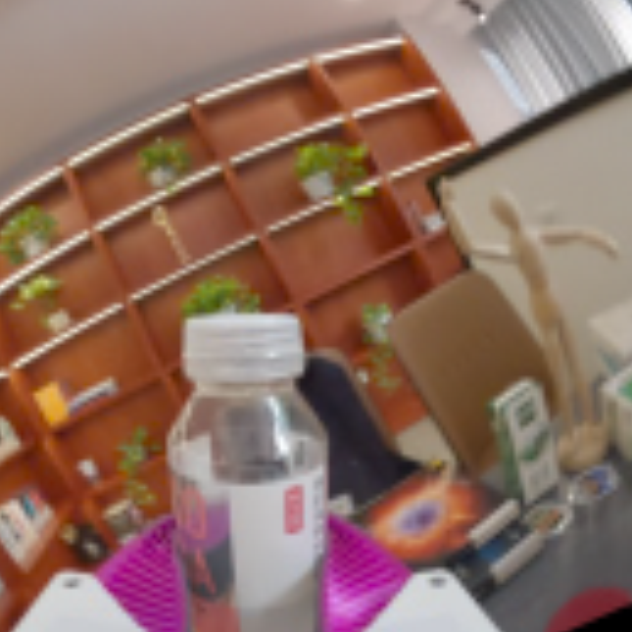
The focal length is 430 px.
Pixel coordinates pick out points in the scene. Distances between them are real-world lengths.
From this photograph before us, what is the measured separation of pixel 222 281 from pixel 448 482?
1874mm

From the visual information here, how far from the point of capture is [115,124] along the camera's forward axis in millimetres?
2159

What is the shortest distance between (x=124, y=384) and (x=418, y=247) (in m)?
1.90

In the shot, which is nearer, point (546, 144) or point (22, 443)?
point (546, 144)

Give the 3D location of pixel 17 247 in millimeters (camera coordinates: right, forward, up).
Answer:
(-1671, 1981, 423)

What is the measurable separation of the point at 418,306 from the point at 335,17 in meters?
2.14

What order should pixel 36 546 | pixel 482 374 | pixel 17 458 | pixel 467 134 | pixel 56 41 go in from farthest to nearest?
1. pixel 467 134
2. pixel 17 458
3. pixel 36 546
4. pixel 56 41
5. pixel 482 374

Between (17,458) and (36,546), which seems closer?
(36,546)

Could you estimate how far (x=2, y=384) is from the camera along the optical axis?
200.1 cm

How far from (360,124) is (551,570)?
2.71 m

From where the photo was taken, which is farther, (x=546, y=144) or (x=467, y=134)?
(x=467, y=134)

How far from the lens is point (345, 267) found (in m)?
2.53

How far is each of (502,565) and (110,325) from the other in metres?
2.39

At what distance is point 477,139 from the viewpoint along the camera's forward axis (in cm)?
251.8

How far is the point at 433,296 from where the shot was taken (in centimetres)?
107.1

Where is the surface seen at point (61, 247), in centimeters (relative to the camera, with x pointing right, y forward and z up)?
(-136.7, 201.8, 39.8)

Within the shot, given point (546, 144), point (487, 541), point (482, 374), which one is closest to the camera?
point (487, 541)

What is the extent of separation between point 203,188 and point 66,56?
1.12 meters

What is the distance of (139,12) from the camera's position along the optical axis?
1.41m

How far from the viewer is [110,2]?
1.24m

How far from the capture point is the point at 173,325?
2.31m

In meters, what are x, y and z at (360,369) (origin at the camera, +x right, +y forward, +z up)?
(0.257, 2.429, -0.303)

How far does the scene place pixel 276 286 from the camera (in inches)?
94.97
